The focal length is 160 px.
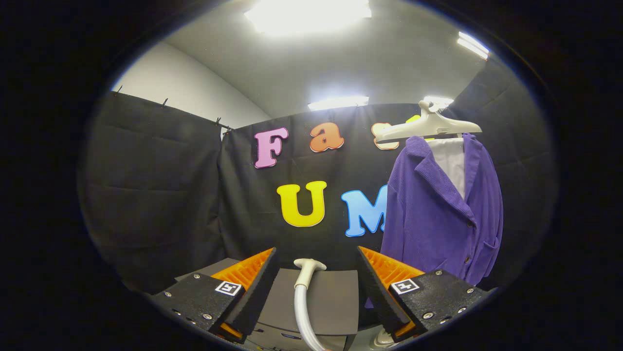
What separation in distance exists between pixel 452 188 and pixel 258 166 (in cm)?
106.0

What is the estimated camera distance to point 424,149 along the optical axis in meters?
0.317

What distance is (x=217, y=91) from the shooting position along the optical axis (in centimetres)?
141.8

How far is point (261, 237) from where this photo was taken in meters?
0.948

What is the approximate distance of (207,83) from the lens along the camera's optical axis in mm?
1195

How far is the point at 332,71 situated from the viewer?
177.2cm

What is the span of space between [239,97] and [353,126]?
1964 mm

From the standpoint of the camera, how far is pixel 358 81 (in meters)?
2.002

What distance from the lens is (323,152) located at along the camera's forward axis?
101.8 cm

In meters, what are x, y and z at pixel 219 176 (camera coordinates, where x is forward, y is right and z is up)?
(1.067, -0.738, 0.046)

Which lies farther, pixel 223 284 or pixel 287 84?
pixel 287 84

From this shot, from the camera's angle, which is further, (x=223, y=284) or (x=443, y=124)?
(x=443, y=124)

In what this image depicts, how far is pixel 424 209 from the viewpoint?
300mm

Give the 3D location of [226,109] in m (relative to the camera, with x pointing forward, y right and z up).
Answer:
(1.616, -1.150, 1.068)

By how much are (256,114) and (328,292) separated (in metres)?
2.875

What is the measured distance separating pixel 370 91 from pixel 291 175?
2.476 meters

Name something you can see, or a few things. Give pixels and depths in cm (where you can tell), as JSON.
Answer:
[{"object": "purple corduroy jacket", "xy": [440, 214], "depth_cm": 28.4}, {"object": "pale hanger", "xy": [428, 127]}]

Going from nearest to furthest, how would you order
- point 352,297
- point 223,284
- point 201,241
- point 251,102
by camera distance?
point 223,284 < point 352,297 < point 201,241 < point 251,102
